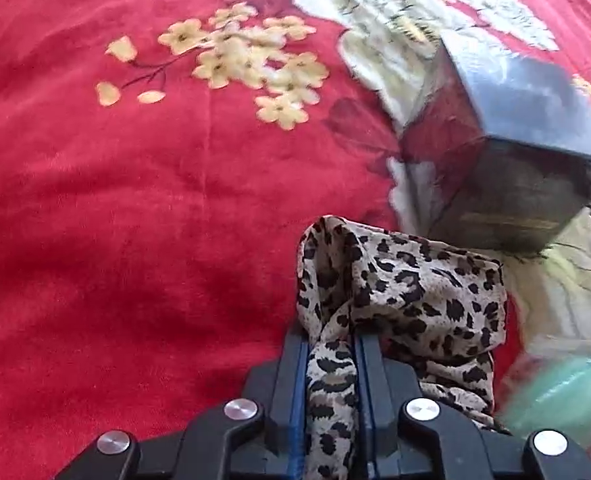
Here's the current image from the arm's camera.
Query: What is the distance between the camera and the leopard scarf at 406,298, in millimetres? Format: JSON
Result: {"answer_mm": 106}
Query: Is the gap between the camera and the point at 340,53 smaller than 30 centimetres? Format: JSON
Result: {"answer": true}
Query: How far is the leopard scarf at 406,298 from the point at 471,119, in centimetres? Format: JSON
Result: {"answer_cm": 7.6}
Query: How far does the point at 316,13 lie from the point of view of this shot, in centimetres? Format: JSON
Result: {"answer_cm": 23.9}
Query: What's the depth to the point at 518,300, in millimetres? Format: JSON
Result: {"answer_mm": 169}
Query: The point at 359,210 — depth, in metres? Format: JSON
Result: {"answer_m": 0.173}
